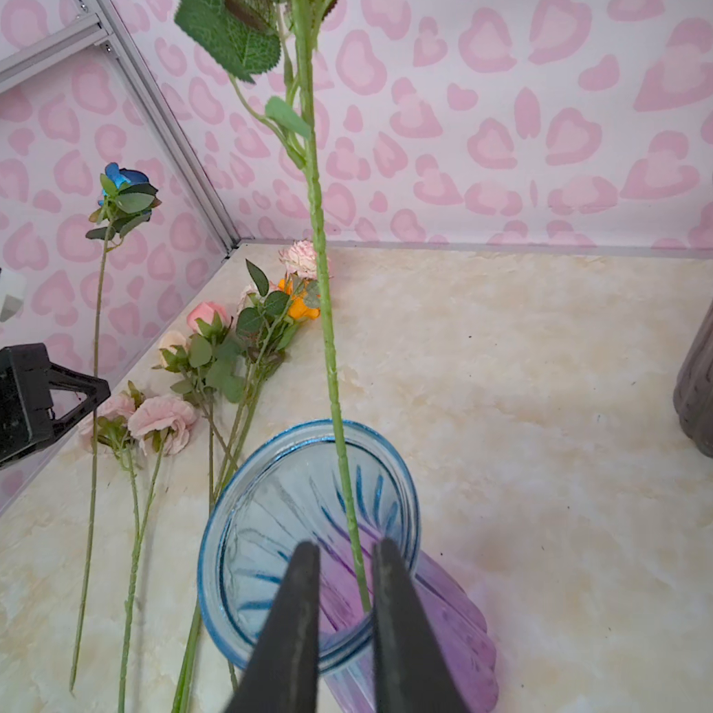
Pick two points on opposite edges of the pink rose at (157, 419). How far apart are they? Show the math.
Actual size ≈ 7.1 cm
Edge pixels: (136, 410), (189, 433)
Apparent size = sqrt((189 - 136)^2 + (433 - 410)^2) = 58 px
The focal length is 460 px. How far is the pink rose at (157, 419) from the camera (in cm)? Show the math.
Distance = focal length * actual size / apparent size = 460 * 7.1 / 58 = 56.3 cm
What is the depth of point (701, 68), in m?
0.420
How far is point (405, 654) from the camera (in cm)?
6.4
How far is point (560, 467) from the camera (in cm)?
39.2
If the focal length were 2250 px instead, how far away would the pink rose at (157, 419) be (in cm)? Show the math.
Distance = focal length * actual size / apparent size = 2250 * 7.1 / 58 = 275.4 cm
